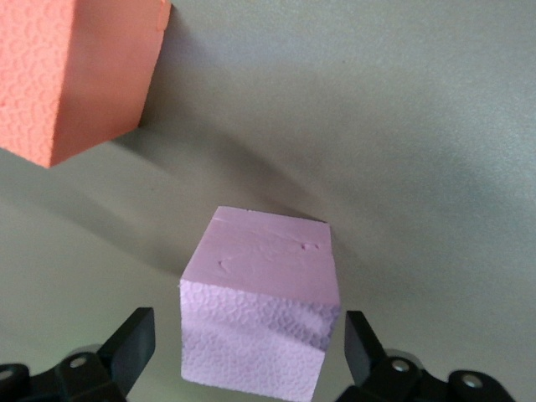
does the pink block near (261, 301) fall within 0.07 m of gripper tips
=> Yes
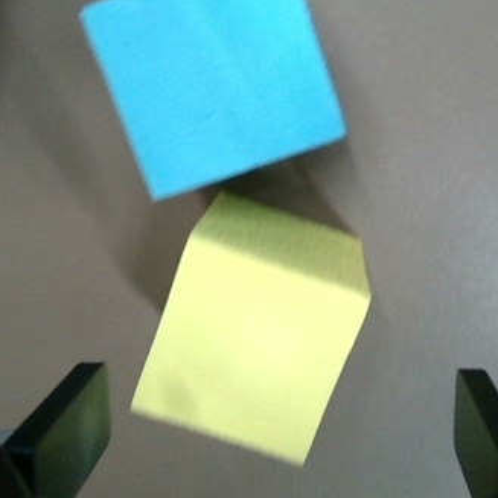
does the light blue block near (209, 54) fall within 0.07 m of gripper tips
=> No
